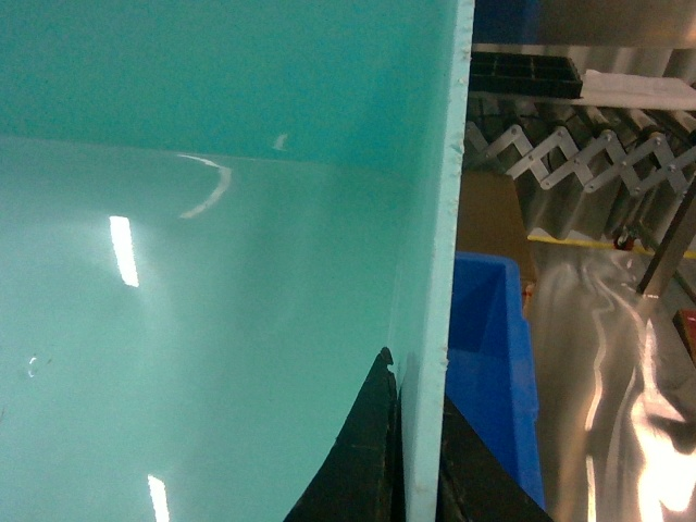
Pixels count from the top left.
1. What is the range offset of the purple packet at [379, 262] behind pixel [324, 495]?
Not visible.
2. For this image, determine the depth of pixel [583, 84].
1457mm.
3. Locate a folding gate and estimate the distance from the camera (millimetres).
[576, 158], 1308mm
